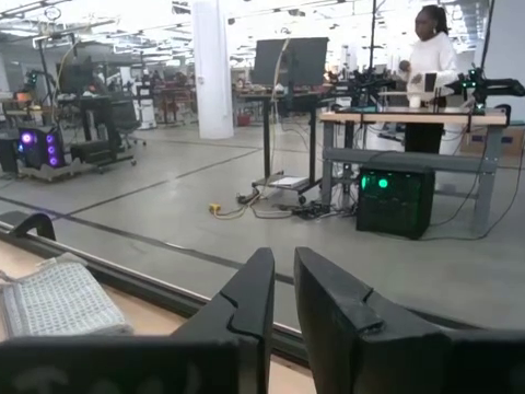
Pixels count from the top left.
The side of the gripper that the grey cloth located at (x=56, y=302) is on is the left.
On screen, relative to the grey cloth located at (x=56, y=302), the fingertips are higher.
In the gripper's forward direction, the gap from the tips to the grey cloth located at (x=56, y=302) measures 9.1 inches.
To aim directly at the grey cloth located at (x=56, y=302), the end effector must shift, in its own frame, down.
